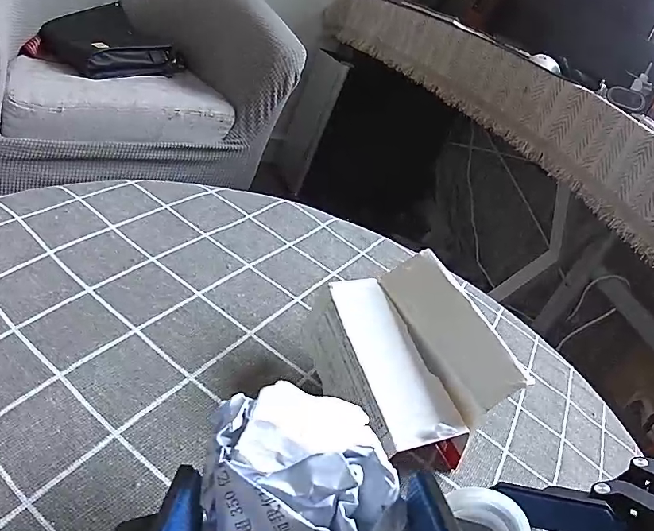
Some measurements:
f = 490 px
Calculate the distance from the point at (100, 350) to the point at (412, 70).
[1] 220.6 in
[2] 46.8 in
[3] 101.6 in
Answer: [2] 46.8 in
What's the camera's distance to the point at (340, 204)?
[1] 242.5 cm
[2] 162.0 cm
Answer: [2] 162.0 cm
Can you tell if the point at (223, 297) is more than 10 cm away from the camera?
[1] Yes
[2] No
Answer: [1] Yes
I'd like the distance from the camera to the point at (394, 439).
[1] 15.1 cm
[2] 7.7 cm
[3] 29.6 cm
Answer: [1] 15.1 cm
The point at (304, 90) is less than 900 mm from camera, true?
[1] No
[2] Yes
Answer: [1] No
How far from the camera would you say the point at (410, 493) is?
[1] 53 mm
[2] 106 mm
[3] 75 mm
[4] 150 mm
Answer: [2] 106 mm
